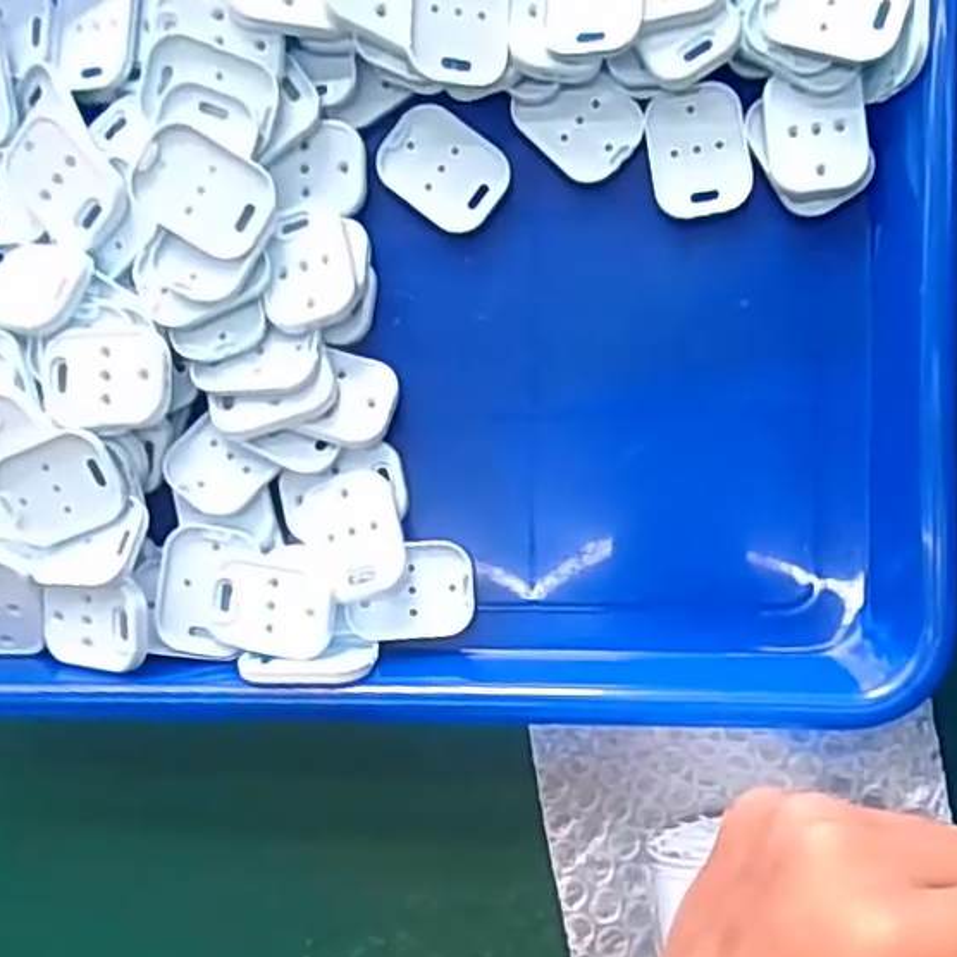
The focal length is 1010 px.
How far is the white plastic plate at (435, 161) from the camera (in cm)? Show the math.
Endpoints: (391, 130), (495, 208)
True size ≈ 4.1 cm
Apparent size = √((495 - 391)² + (208 - 130)²) = 130 px
Distance = focal length · true size / apparent size = 1010 · 4.1 / 130 = 31.9 cm
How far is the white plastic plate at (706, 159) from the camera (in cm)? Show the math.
Endpoints: (699, 85), (699, 219)
True size ≈ 4.1 cm
Apparent size = 219 - 85 = 134 px
Distance = focal length · true size / apparent size = 1010 · 4.1 / 134 = 30.9 cm
